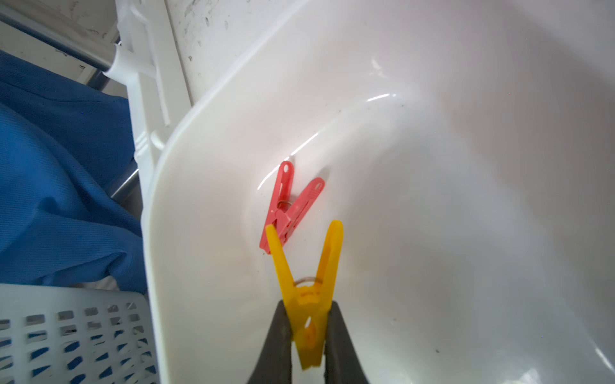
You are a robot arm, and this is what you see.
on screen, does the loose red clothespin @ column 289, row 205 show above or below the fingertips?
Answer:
above
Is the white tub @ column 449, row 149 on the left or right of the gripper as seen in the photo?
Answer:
right
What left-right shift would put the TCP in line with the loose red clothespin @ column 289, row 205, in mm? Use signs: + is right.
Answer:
-14
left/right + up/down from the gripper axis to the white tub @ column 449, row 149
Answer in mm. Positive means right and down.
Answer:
67, -58
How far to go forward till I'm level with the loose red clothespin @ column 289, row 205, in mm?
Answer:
60
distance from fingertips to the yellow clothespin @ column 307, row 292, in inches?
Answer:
0.5
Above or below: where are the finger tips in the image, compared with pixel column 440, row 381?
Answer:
above
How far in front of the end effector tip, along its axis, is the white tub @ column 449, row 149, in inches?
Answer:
1.6
